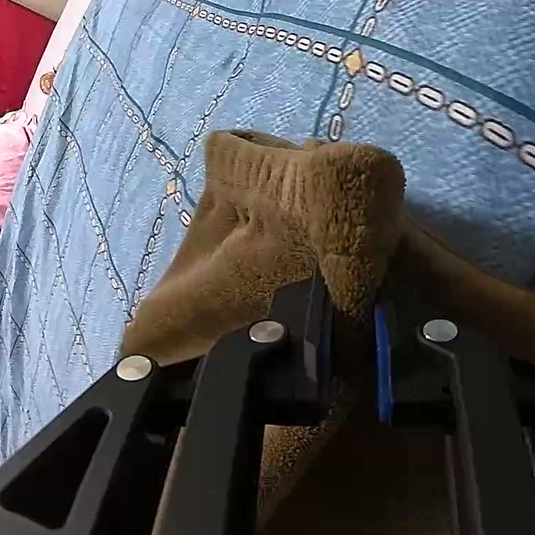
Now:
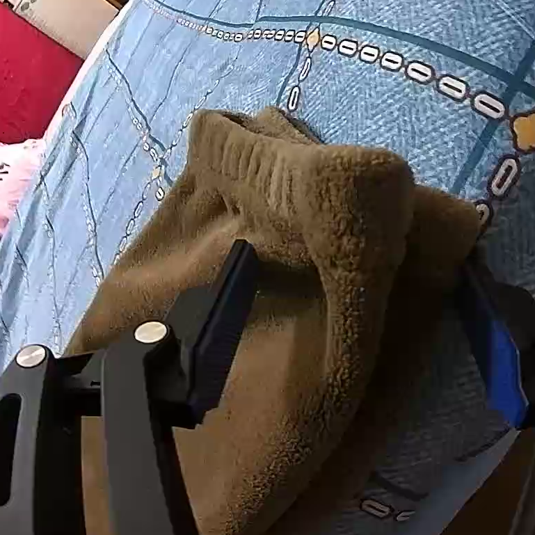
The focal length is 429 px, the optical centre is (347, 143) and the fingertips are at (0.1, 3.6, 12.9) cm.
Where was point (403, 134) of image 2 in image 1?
[482, 202]
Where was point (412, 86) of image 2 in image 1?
[489, 149]
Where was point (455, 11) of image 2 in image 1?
[533, 62]
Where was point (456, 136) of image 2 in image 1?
out of view
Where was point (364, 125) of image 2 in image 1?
[435, 183]
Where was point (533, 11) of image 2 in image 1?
out of view
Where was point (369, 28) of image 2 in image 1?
[427, 66]
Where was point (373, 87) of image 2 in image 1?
[443, 141]
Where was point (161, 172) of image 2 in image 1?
[177, 186]
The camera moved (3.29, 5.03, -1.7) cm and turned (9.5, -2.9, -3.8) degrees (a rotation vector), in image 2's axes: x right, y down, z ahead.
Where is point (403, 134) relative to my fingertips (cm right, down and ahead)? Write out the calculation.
Same point in image 1: (482, 202)
Lens distortion: small
Without the rotation = (482, 202) rotated by (-9.5, 2.9, 3.8) degrees = (505, 289)
Shift in y = 289 - 134 = 155 px
Pixels from centre = 289 - 143 = 146 px
Depth = (focal length · move down - pixels from centre · move ahead) / shift = (429 · 5.03 - 146 · (-1.7)) / 155 = (2157.87 - (-248.2)) / 155 = 2406.07 / 155 = 15.5 cm
Right of the camera = (x - centre x) · depth / focal length = (403 - 347) · 15.5 / 429 = 2.0 cm
Down from the camera = (y - centre y) · depth / focal length = (134 - 143) · 15.5 / 429 = -0.3 cm
From the fingertips = (right, down, depth) - fingertips = (2.0, -0.3, 15.5) - (0.1, 3.6, 12.9) = (1.9, -3.9, 2.6) cm
Between the fingers? no
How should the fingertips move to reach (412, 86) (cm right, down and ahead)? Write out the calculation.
Same point in image 1: (489, 149)
Lens distortion: small
Without the rotation = (489, 149) rotated by (-9.5, 2.9, 3.8) degrees = (513, 232)
Shift in y = 232 - 86 = 146 px
Pixels from centre = 232 - 143 = 89 px
Depth = (focal length · move down - pixels from centre · move ahead) / shift = (429 · 5.03 - 89 · (-1.7)) / 146 = (2157.87 - (-151.3)) / 146 = 2309.17 / 146 = 15.8 cm
Right of the camera = (x - centre x) · depth / focal length = (412 - 347) · 15.8 / 429 = 2.4 cm
Down from the camera = (y - centre y) · depth / focal length = (86 - 143) · 15.8 / 429 = -2.1 cm
From the fingertips = (right, down, depth) - fingertips = (2.4, -2.1, 15.8) - (0.1, 3.6, 12.9) = (2.3, -5.7, 2.9) cm
Between the fingers? no
